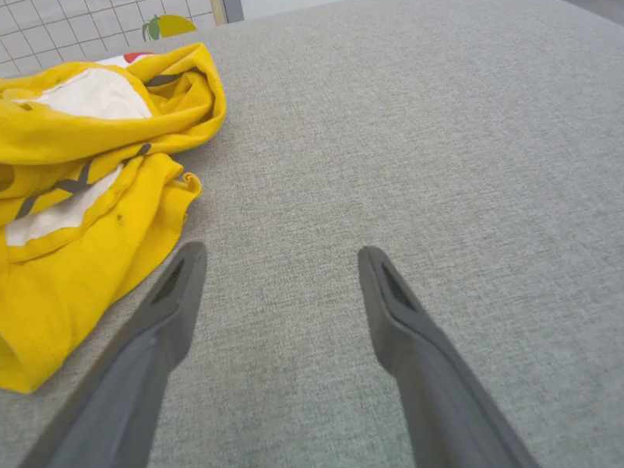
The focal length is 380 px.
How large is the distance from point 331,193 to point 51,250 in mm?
120

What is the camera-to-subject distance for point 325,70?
0.815 feet

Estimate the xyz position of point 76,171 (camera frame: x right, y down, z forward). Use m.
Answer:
(-0.098, -0.026, 0.148)

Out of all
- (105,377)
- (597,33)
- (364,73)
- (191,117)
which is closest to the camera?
(105,377)

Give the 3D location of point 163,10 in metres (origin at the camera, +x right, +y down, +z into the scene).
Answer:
(-0.300, -0.457, 0.729)

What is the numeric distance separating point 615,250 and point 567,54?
0.564 ft

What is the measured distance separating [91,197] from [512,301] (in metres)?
0.165

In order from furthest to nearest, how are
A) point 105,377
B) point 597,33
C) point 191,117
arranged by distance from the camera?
point 597,33
point 191,117
point 105,377

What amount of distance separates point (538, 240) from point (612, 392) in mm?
60

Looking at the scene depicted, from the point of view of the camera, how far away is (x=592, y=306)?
0.467ft

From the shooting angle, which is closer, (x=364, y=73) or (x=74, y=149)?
(x=74, y=149)

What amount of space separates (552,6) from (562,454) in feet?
1.146

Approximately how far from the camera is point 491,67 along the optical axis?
251 mm

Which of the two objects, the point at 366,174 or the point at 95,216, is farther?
the point at 366,174

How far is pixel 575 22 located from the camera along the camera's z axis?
29.9 centimetres

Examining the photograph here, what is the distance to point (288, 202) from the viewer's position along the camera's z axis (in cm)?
17.4

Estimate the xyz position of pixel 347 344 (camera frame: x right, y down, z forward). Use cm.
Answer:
(1.1, 3.6, 12.9)

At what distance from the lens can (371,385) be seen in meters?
0.121

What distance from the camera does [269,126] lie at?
212 mm

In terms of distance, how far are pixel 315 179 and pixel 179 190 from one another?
64mm

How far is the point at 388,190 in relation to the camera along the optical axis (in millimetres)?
179

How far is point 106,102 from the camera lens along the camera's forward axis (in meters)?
0.168
